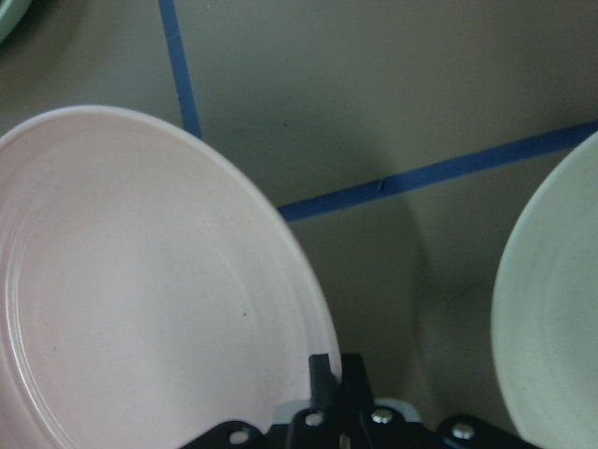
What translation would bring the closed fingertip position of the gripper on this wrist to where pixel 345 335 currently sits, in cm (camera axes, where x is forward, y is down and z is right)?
(7.1, 0.1, 1.1)

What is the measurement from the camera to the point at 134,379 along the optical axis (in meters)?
0.22

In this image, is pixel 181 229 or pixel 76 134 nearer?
pixel 76 134

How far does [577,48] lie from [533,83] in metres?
0.03

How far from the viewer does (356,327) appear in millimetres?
230

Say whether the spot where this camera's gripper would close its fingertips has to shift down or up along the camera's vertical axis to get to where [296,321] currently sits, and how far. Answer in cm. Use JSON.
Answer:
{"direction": "up", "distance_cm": 1.9}

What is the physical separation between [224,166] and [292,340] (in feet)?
0.26

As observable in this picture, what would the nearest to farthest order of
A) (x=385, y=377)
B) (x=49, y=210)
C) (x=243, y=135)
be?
(x=49, y=210), (x=385, y=377), (x=243, y=135)

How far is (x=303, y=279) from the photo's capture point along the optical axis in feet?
0.53

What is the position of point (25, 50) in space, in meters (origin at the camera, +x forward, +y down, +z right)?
(0.282, -0.115, -0.181)

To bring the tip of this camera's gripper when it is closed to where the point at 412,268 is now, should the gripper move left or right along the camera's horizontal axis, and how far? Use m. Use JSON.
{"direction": "right", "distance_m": 0.044}

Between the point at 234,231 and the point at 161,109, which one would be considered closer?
the point at 234,231

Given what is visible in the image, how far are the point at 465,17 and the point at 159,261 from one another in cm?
19.4

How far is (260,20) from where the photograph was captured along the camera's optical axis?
0.801 ft

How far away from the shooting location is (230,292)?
8.01 inches

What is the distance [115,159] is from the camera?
18.6cm

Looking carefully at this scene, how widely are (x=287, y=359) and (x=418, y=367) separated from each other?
0.07m

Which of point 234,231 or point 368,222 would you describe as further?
point 368,222

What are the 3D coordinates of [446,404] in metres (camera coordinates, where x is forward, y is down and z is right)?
(0.216, 0.089, 0.072)

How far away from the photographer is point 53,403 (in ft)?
0.72

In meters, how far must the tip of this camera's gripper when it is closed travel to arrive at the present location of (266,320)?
0.05

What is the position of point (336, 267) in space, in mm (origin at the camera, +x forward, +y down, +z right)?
(232, 22, 19)

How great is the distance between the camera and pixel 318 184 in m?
0.24

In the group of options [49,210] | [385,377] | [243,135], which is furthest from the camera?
[243,135]

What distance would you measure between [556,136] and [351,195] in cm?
10.1

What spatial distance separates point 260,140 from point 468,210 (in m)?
0.12

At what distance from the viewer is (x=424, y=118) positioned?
0.22m
